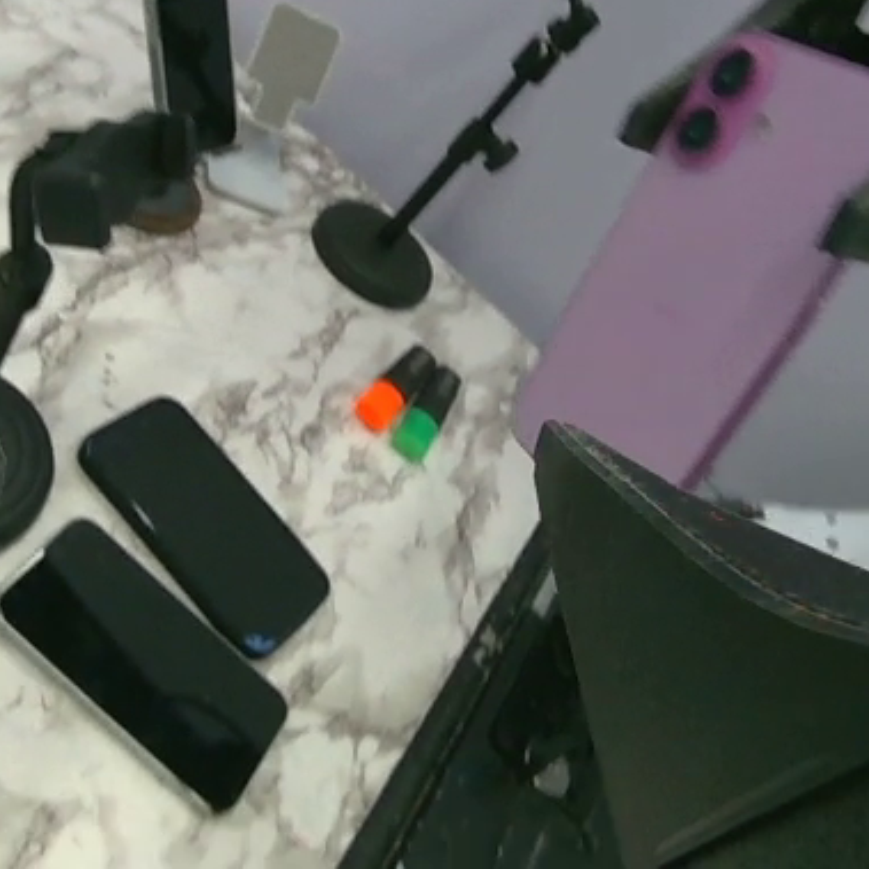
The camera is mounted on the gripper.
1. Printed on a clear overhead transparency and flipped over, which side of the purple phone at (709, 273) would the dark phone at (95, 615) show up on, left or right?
Right.
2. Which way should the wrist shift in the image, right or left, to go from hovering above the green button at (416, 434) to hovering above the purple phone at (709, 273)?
Right.
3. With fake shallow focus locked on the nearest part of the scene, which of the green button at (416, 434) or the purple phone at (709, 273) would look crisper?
The purple phone.
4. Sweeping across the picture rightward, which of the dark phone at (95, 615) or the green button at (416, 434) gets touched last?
The green button.
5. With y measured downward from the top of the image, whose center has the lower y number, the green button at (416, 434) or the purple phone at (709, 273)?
The purple phone.
